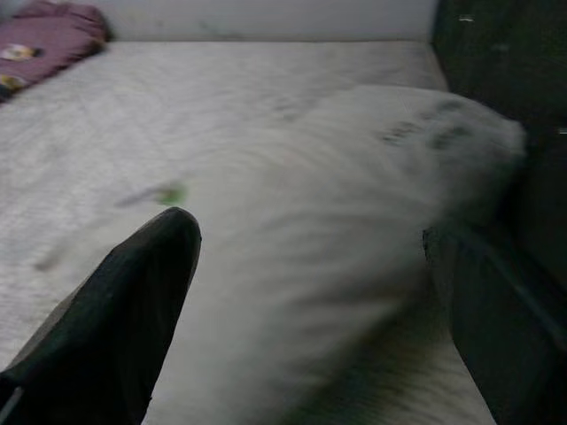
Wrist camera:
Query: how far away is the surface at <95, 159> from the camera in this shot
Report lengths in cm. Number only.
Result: 76
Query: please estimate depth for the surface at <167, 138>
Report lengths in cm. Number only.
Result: 81
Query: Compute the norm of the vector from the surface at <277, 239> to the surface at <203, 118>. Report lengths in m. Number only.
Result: 0.62
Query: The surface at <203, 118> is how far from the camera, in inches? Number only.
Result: 35
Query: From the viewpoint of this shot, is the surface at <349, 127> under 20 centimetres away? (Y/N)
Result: N
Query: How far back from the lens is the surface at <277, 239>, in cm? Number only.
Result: 35
